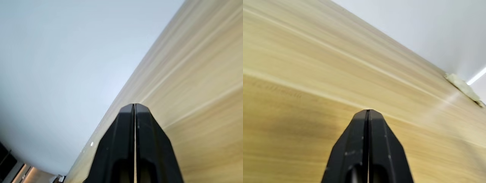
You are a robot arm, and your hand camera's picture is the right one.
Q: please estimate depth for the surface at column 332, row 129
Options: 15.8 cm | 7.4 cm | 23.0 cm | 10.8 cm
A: 10.8 cm
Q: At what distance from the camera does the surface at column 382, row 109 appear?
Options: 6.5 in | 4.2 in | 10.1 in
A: 6.5 in
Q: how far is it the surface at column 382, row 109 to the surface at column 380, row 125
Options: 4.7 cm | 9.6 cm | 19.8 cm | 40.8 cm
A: 9.6 cm
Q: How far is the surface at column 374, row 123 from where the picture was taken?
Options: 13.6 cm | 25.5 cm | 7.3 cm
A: 7.3 cm
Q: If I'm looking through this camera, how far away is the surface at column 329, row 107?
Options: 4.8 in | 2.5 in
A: 4.8 in
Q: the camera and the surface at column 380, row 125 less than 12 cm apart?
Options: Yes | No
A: Yes
